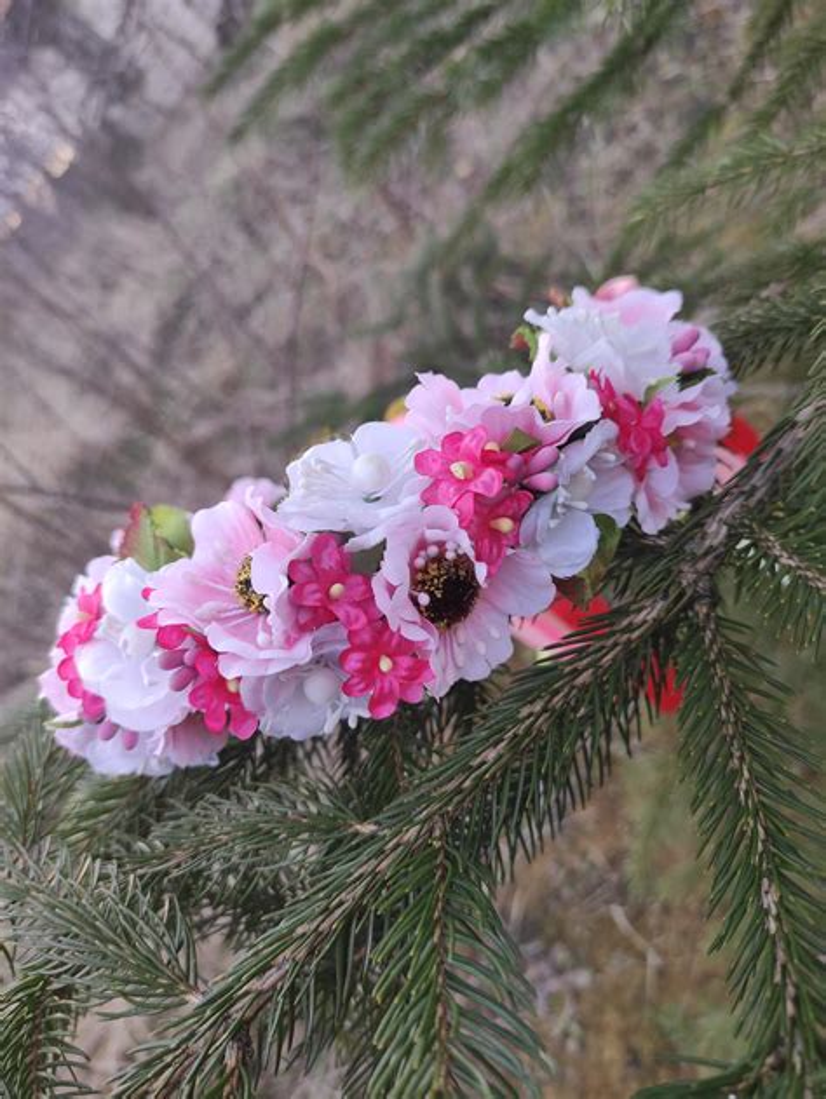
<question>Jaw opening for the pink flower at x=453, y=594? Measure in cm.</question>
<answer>4.0 centimeters</answer>
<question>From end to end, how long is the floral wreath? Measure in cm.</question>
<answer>17.9 centimeters</answer>
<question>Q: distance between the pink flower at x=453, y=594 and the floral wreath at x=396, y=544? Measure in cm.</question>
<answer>1.9 centimeters</answer>
